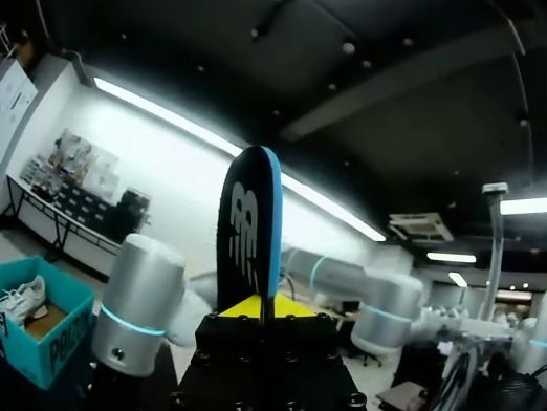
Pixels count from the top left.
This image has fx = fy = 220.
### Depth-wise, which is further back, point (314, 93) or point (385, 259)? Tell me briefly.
Point (385, 259).

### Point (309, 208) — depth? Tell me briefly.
Maybe 13.0 feet.

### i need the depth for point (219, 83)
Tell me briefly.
Its depth is about 9.0 feet.

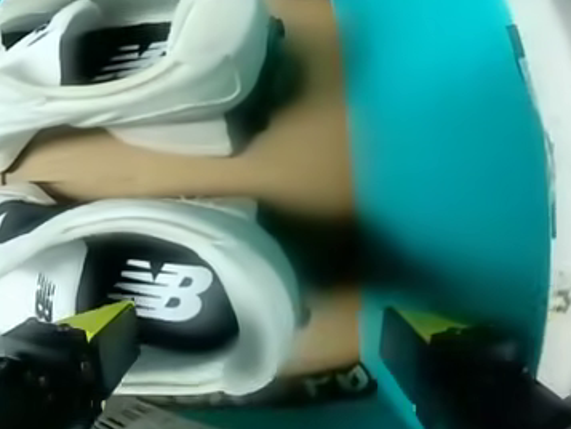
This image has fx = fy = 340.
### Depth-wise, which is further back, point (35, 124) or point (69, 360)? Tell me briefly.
Point (35, 124).

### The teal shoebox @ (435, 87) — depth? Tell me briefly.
Maybe 0.4 feet.

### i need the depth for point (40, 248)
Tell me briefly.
Its depth is about 0.4 feet.

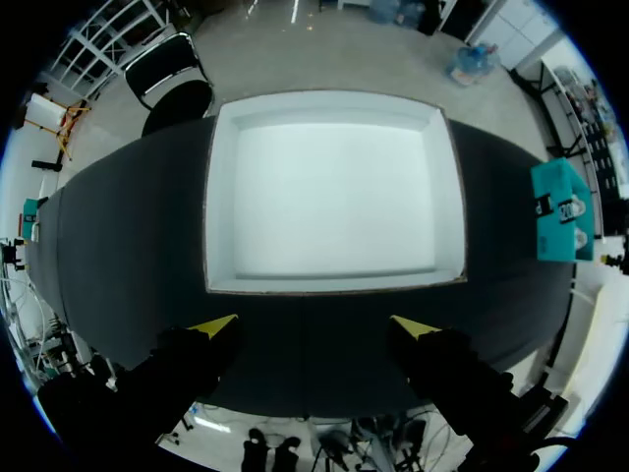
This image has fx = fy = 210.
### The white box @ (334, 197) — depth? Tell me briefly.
Maybe 1.1 feet.

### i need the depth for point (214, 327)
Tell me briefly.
Its depth is about 0.3 feet.

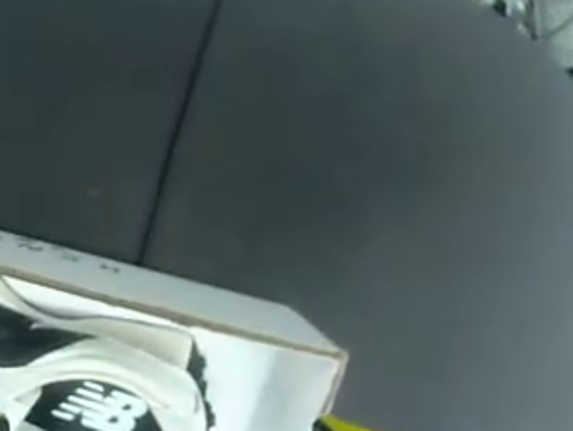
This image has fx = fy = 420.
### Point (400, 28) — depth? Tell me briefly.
Maybe 1.1 feet.

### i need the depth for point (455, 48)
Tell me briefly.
Its depth is about 1.2 feet.

